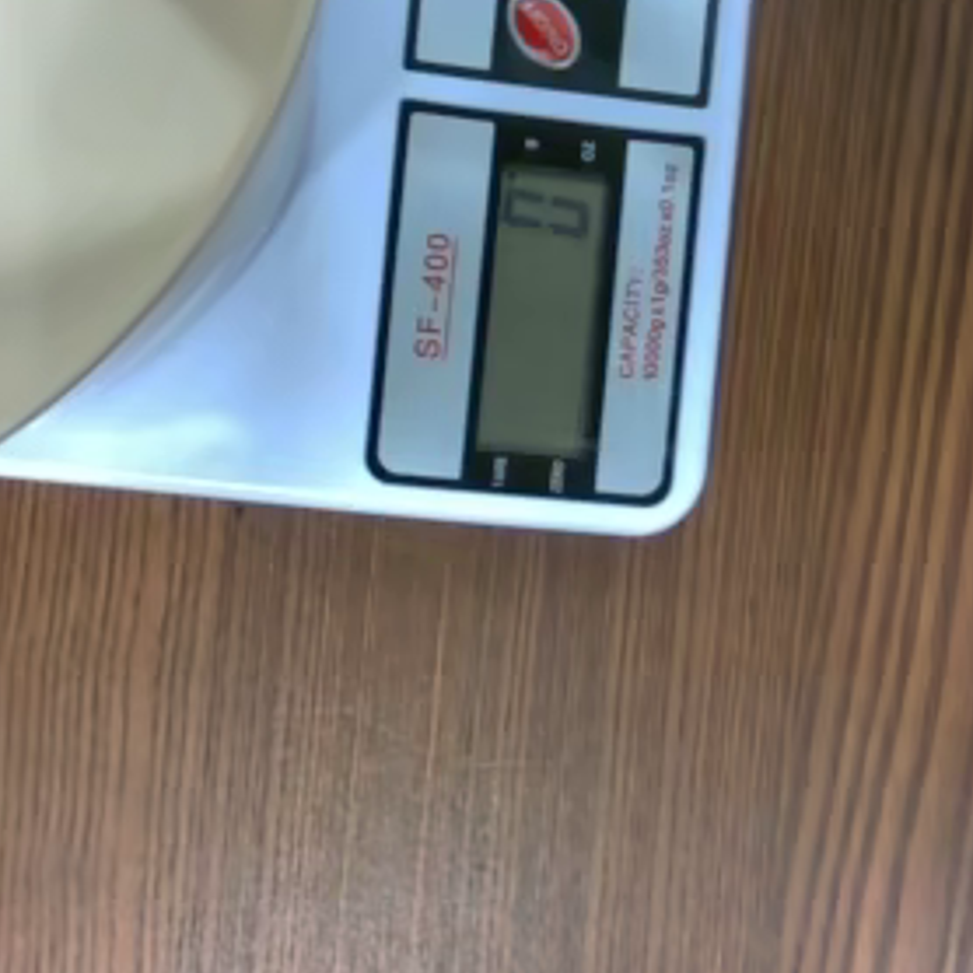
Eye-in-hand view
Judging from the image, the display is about 0.050 m long.
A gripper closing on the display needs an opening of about 0.021 m.
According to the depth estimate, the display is 0.204 m from the camera.
